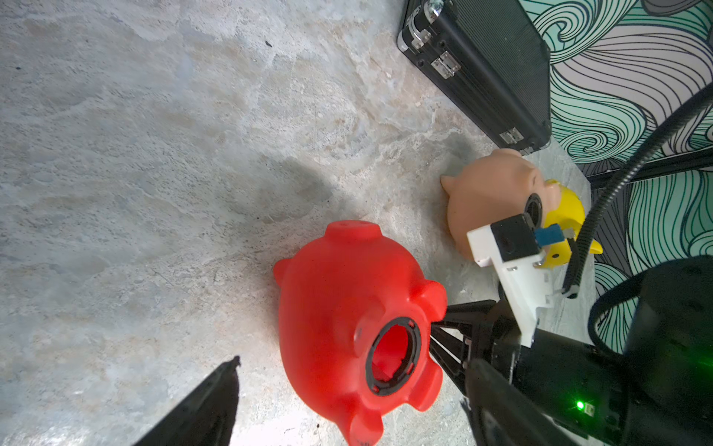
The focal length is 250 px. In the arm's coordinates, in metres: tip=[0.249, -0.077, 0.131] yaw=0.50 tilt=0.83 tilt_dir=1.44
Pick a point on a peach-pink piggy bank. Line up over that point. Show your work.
Peach-pink piggy bank: pixel (498, 188)
Going straight down, the gripper lands at: (302, 341)
Error right in the picture ~ 0.217 m
Error up in the picture ~ 0.117 m
Picture right, in the arm's axes = (cos(yaw), sin(yaw)) = (cos(0.50), sin(0.50)) = (0.878, 0.479)
Picture up, in the arm's axes = (-sin(yaw), cos(yaw)) = (-0.479, 0.878)
Move = error right * picture right + error up * picture up = 0.217 * (0.878, 0.479) + 0.117 * (-0.479, 0.878) = (0.134, 0.207) m
Target = tip + move = (0.249, -0.077) + (0.134, 0.207) = (0.383, 0.130) m
Distance to move = sqrt(0.134**2 + 0.207**2) = 0.247 m
Already lined up (within 0.02 m)? 0.247 >= 0.02, so no
